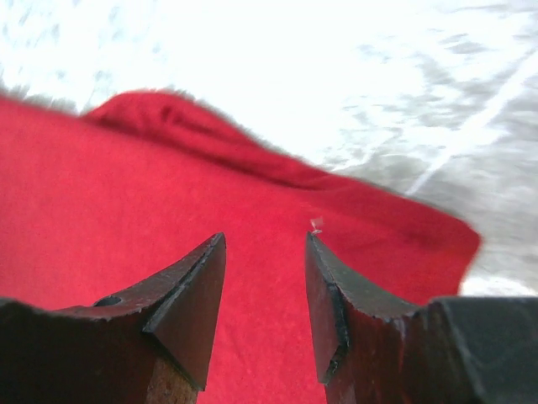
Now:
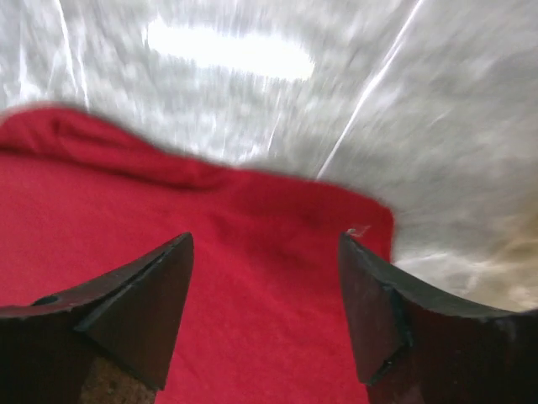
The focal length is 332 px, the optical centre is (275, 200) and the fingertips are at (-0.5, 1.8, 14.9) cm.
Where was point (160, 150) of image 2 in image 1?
[263, 146]
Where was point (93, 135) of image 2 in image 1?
[199, 125]
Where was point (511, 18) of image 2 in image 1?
out of view
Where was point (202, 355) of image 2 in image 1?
[251, 341]
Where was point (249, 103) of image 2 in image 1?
[354, 120]
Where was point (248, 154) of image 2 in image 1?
[345, 164]
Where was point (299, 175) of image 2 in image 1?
[389, 190]
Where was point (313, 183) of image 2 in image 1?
[400, 199]
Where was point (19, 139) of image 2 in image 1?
[130, 120]
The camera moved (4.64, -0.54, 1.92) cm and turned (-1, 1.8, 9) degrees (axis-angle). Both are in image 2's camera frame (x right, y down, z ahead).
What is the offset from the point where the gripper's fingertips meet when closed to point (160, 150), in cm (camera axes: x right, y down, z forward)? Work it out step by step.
Match in image 1: (263, 146)
Lens distortion: small
Without the rotation = (263, 146) rotated by (1, -1.8, -9) degrees = (244, 143)
Parallax in x = 244 - 160 = 84 px
Pixels from centre = 244 - 275 = -31 px
Depth = (focal length * move right - pixels from centre * move ahead) / parallax = (332 * 4.64 - (-31) * 1.92) / 84 = (1540.48 - (-59.52)) / 84 = 1600 / 84 = 19.0 cm
Right of the camera = (x - centre x) * depth / focal length = (160 - 275) * 19.0 / 332 = -6.6 cm
Down from the camera = (y - centre y) * depth / focal length = (150 - 200) * 19.0 / 332 = -2.9 cm
From the fingertips = (right, down, depth) - fingertips = (-6.6, -2.9, 19.0) - (-0.5, 1.8, 14.9) = (-6.1, -4.7, 4.1) cm
Is that point where the fingertips would close? no
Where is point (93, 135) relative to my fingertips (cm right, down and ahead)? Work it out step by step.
Match in image 1: (199, 125)
Lens distortion: small
Without the rotation = (199, 125) rotated by (1, -1.8, -9) degrees = (176, 132)
Parallax in x = 176 - 93 = 83 px
Pixels from centre = 176 - 275 = -99 px
Depth = (focal length * move right - pixels from centre * move ahead) / parallax = (332 * 4.64 - (-99) * 1.92) / 83 = (1540.48 - (-190.08)) / 83 = 1730.56 / 83 = 20.9 cm
Right of the camera = (x - centre x) * depth / focal length = (93 - 275) * 20.9 / 332 = -11.5 cm
Down from the camera = (y - centre y) * depth / focal length = (135 - 200) * 20.9 / 332 = -4.1 cm
From the fingertips = (right, down, depth) - fingertips = (-11.5, -4.1, 20.9) - (-0.5, 1.8, 14.9) = (-11.0, -5.9, 6.0) cm
Is that point where the fingertips would close? no
